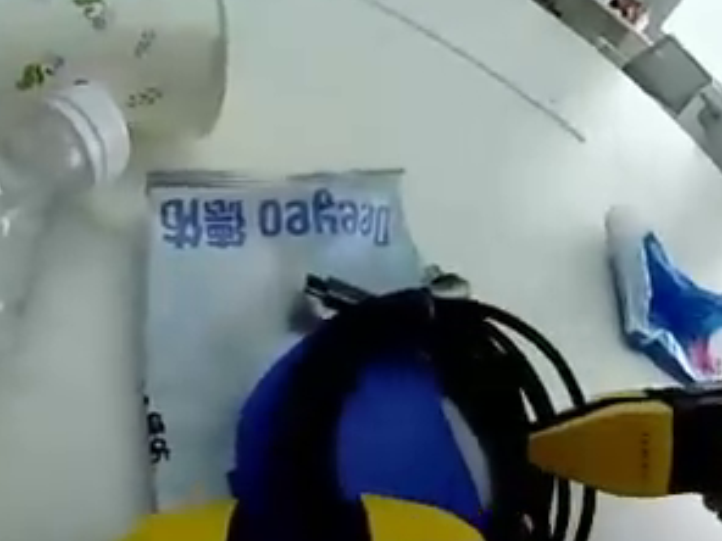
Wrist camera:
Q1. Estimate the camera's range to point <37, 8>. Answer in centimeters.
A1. 12.0 cm

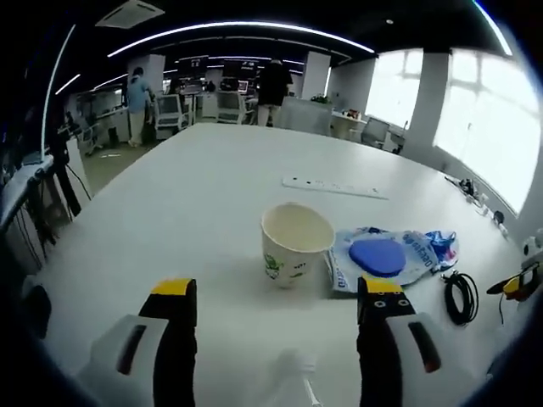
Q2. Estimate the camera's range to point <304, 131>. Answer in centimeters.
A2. 147.7 cm

